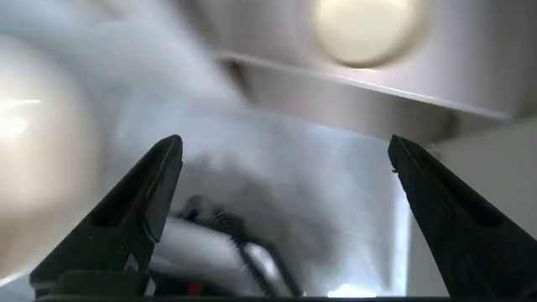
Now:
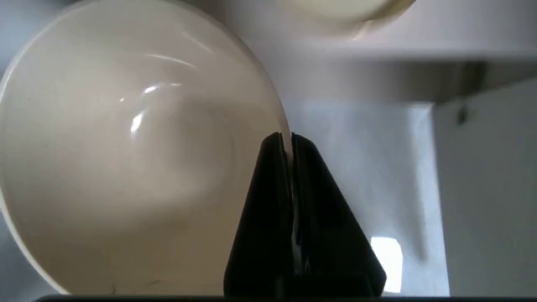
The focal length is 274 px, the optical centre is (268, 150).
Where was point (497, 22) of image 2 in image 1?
[459, 84]
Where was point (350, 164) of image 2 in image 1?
[338, 185]
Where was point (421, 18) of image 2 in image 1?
[410, 70]
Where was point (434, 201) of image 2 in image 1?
[403, 233]
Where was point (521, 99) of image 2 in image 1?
[472, 145]
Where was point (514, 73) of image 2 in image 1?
[471, 126]
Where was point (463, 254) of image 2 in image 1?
[416, 272]
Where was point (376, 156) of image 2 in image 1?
[362, 182]
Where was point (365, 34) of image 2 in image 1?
[369, 72]
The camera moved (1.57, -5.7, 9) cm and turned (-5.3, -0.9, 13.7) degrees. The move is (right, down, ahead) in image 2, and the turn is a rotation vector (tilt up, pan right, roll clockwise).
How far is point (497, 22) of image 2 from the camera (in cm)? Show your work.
Same point in image 1: (459, 84)
Lens distortion: small
With the camera's turn undone = (459, 84) rotated by (5.3, 0.9, -13.7) degrees = (447, 9)
Shift in x = 447 − 497 = -50 px
Pixels from centre = 447 − 268 = 179 px
Depth = (focal length × move right − pixels from centre × move ahead) ÷ shift = (274 × 1.57 − 179 × 9) ÷ (-50) = (430.18 − 1611) ÷ (-50) = -1180.82 ÷ (-50) = 23.6 cm
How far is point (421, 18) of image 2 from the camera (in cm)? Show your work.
Same point in image 1: (410, 70)
Lens distortion: small
With the camera's turn undone = (410, 70) rotated by (5.3, 0.9, -13.7) degrees = (394, 7)
Shift in x = 394 − 421 = -27 px
Pixels from centre = 394 − 268 = 126 px
Depth = (focal length × move right − pixels from centre × move ahead) ÷ shift = (274 × 1.57 − 126 × 9) ÷ (-27) = (430.18 − 1134) ÷ (-27) = -703.82 ÷ (-27) = 26.1 cm
